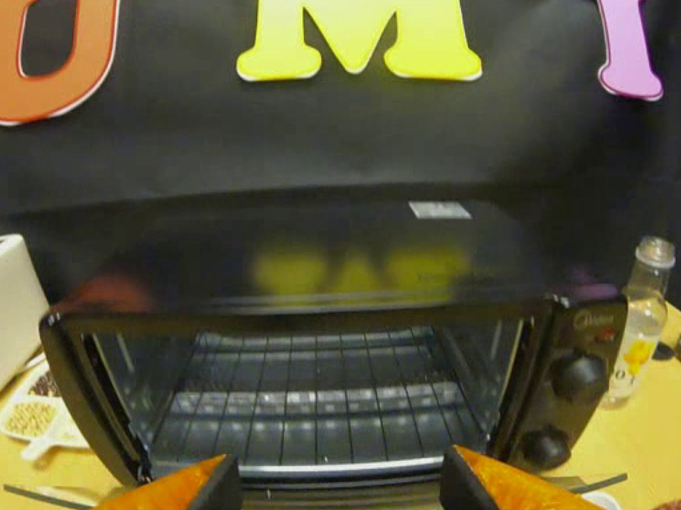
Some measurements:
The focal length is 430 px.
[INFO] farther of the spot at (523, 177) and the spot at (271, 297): The spot at (523, 177)
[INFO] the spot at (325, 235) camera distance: 29 centimetres
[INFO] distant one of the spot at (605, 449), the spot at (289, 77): The spot at (289, 77)
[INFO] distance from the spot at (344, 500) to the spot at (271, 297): 18 centimetres
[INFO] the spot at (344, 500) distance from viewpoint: 25 centimetres
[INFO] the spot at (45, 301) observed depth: 49 centimetres
